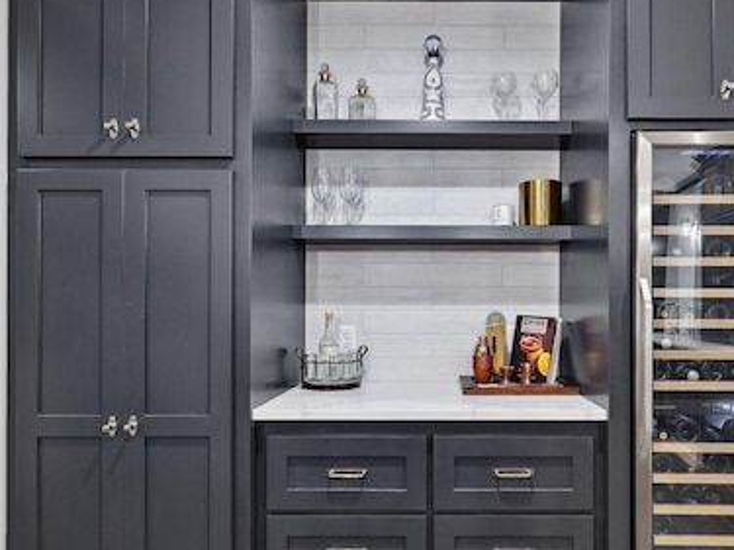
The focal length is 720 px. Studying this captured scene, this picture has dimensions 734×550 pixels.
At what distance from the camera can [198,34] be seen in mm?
2247

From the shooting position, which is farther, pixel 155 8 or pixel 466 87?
pixel 466 87

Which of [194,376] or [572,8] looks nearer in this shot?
[194,376]

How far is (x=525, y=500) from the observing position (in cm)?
216

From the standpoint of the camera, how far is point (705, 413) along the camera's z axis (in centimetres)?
208

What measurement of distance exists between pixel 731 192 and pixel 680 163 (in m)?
0.18

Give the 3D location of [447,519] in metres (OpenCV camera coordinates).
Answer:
(0.25, 0.76, 2.19)

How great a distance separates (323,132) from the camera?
2.74 meters

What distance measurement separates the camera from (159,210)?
2.23 meters

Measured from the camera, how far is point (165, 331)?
2.21m

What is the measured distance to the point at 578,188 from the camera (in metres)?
2.59

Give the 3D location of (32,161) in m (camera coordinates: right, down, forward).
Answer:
(-0.99, -0.34, 2.29)

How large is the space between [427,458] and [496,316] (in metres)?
0.86

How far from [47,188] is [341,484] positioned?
125 centimetres

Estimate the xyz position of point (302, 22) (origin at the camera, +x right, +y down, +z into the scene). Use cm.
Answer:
(-25, -101, 300)

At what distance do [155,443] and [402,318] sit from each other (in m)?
1.18

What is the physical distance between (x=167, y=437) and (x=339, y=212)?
3.76ft

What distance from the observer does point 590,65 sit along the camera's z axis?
2.40 m

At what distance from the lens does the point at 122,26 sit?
227 centimetres

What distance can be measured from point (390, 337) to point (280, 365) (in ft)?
1.88
